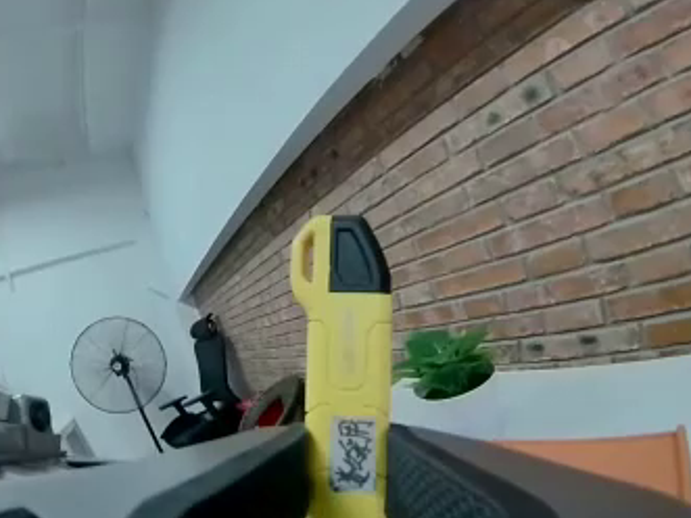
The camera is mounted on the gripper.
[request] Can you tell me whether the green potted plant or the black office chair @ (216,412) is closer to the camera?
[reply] the green potted plant
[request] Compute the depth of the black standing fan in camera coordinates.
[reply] 2270 mm
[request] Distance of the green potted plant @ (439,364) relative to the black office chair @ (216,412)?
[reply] 2101 mm
